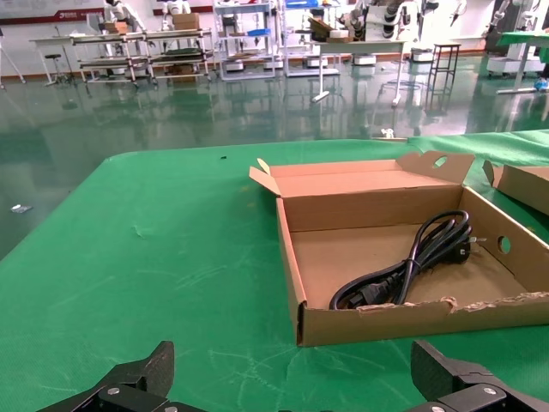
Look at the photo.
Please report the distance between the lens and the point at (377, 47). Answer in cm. 281.3cm
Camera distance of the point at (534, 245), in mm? 335mm
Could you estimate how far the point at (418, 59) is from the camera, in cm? 471.8cm
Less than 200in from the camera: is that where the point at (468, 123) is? yes
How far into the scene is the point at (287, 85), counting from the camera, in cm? 443.0cm
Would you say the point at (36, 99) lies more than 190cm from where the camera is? yes
